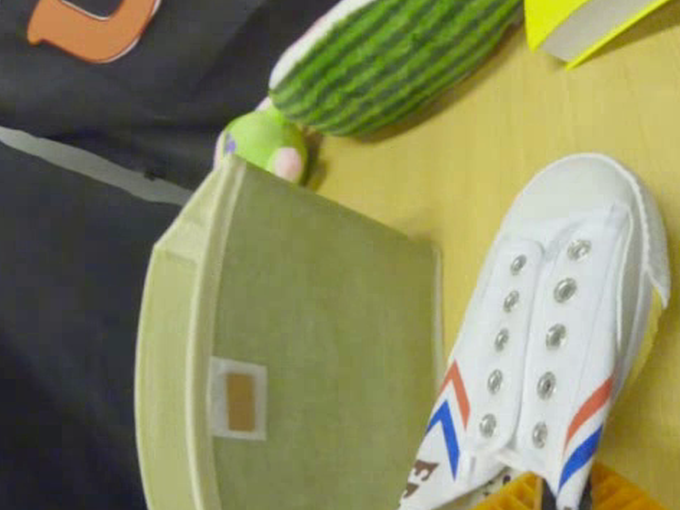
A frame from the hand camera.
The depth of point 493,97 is 371 mm.
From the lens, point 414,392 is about 284 mm away.
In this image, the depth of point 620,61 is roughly 266 mm.
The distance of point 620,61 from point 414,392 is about 305 mm.
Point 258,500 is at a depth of 201 mm.
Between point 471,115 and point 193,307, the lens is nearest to point 193,307.
